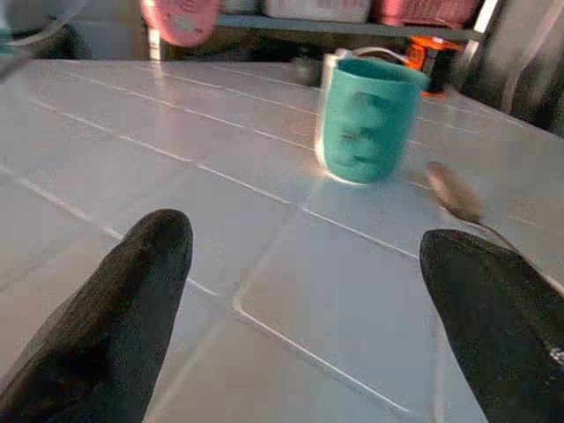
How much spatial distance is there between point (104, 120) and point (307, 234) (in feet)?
0.954

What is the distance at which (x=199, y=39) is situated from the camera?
0.633m

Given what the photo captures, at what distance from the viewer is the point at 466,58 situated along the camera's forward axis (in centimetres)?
87.4

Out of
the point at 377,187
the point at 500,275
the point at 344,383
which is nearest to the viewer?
the point at 500,275

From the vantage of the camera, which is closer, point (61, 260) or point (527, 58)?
point (61, 260)

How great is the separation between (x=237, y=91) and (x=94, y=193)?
32.3 cm

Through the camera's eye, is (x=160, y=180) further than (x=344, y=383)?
Yes

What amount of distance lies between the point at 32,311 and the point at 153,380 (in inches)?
5.75

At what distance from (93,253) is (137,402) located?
177 mm

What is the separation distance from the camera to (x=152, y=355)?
0.245ft

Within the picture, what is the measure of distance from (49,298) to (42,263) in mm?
30

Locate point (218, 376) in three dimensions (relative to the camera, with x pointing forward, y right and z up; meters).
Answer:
(0.161, -0.029, -0.074)

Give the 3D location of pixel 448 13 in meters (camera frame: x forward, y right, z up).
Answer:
(0.798, 0.372, 0.447)

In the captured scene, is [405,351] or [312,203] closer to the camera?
[405,351]

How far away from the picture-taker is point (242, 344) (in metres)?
0.176

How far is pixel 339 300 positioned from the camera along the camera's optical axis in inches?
8.11

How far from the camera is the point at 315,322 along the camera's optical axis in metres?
0.191

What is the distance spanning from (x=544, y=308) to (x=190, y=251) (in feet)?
0.275

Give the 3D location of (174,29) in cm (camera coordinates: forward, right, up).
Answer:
(59.6, -18.2, 30.6)

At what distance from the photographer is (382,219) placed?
0.278 m

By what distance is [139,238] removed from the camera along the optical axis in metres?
0.081

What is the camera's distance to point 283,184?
1.022 feet

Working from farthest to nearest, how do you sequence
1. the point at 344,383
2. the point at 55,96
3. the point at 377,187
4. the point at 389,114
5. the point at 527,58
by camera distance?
the point at 527,58 > the point at 55,96 > the point at 377,187 > the point at 389,114 > the point at 344,383
